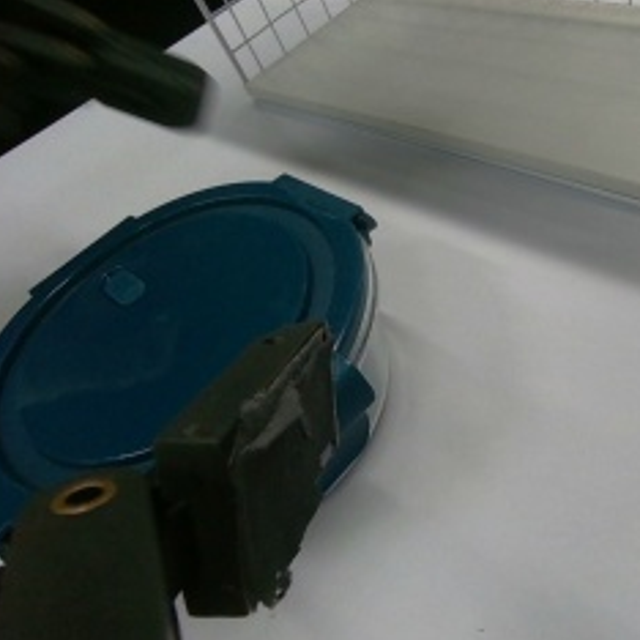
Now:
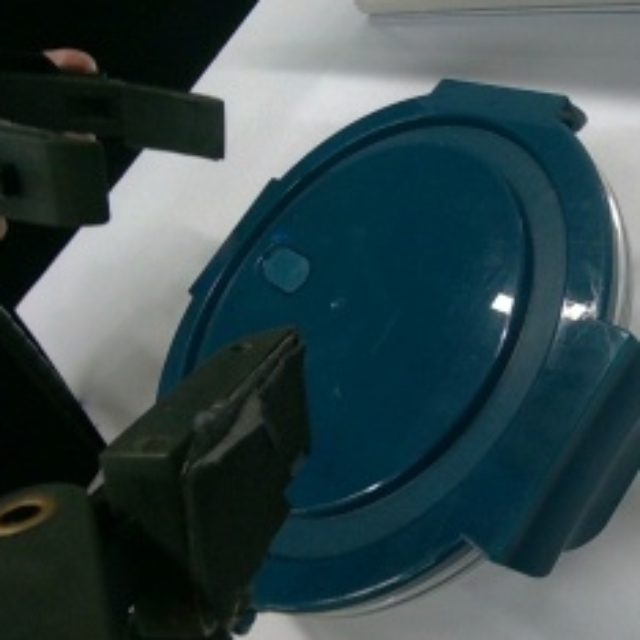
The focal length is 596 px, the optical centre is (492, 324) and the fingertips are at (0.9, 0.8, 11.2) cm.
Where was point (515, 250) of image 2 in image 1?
[298, 301]
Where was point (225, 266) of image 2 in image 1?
[70, 276]
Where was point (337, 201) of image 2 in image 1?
[181, 243]
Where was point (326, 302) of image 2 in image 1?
[152, 316]
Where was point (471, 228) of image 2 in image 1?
[273, 281]
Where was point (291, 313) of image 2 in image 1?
[120, 320]
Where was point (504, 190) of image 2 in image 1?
[303, 260]
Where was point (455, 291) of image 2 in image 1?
[251, 322]
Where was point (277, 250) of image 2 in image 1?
[120, 271]
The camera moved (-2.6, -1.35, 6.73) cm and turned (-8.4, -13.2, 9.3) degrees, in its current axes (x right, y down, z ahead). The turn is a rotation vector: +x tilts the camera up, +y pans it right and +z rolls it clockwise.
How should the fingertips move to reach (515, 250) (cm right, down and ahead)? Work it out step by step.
In image 1: (298, 301)
Lens distortion: small
With the camera's turn undone = (298, 301) rotated by (8.4, 13.2, -9.3) degrees = (432, 235)
Disparity in x = 432 - 515 = -83 px
Pixels from centre = 432 - 492 = -60 px
Depth = (focal length · move right - pixels from centre · move ahead) / disparity = (596 · (-2.6) - (-60) · 6.73) / (-83) = (-1549.6 - (-403.8)) / (-83) = -1145.8 / (-83) = 13.8 cm
Right of the camera = (x - centre x) · depth / focal length = (515 - 492) · 13.8 / 596 = 0.5 cm
Down from the camera = (y - centre y) · depth / focal length = (250 - 324) · 13.8 / 596 = -1.7 cm
From the fingertips = (right, down, depth) - fingertips = (0.5, -1.7, 13.8) - (0.9, 0.8, 11.2) = (-0.4, -2.5, 2.6) cm
Is that point where the fingertips would close? no
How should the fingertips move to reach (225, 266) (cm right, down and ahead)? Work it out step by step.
In image 1: (70, 276)
Lens distortion: small
With the camera's turn undone = (70, 276) rotated by (8.4, 13.2, -9.3) degrees = (237, 250)
Disparity in y = 250 - 266 = -16 px
Pixels from centre = 250 - 324 = -74 px
Depth = (focal length · move down - pixels from centre · move ahead) / disparity = (596 · (-1.35) - (-74) · 6.73) / (-16) = (-804.6 - (-498.02)) / (-16) = -306.58 / (-16) = 19.2 cm
Right of the camera = (x - centre x) · depth / focal length = (225 - 492) · 19.2 / 596 = -8.6 cm
Down from the camera = (y - centre y) · depth / focal length = (266 - 324) · 19.2 / 596 = -1.9 cm
From the fingertips = (right, down, depth) - fingertips = (-8.6, -1.9, 19.2) - (0.9, 0.8, 11.2) = (-9.5, -2.7, 8.0) cm
Is that point where the fingertips would close? no
